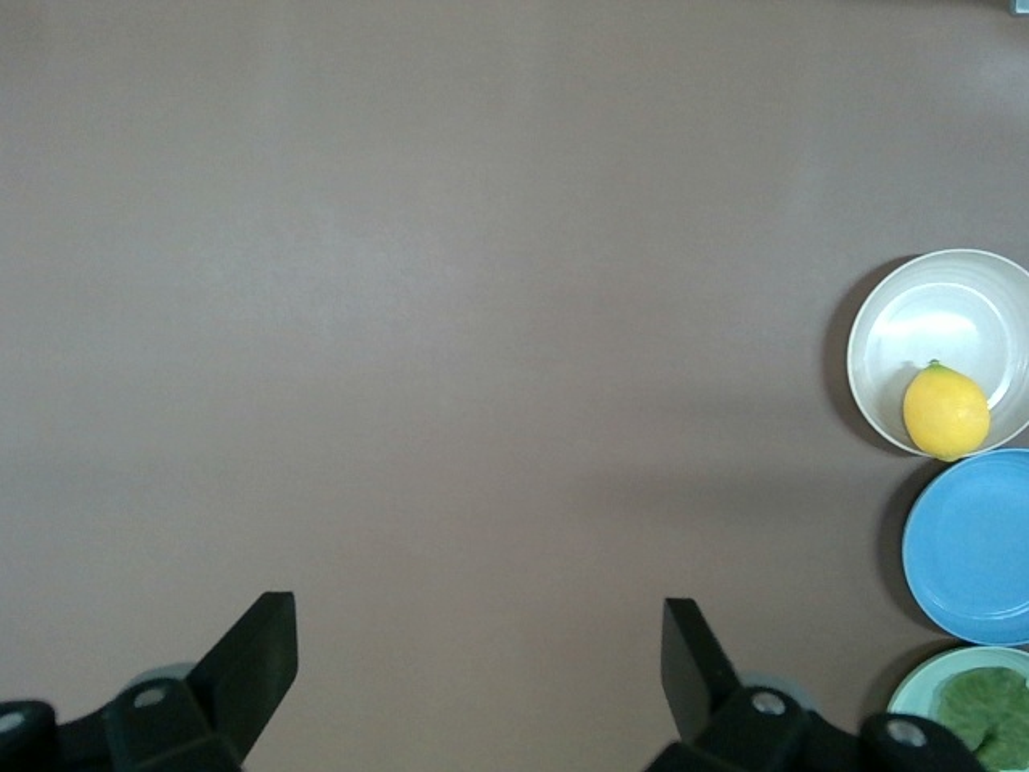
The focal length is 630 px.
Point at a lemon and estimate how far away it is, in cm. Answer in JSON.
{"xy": [944, 402], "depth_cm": 55.7}
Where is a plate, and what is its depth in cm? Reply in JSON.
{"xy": [967, 531], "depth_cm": 61.4}
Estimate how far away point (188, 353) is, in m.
0.628
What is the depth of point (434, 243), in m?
0.610
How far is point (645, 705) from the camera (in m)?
0.649
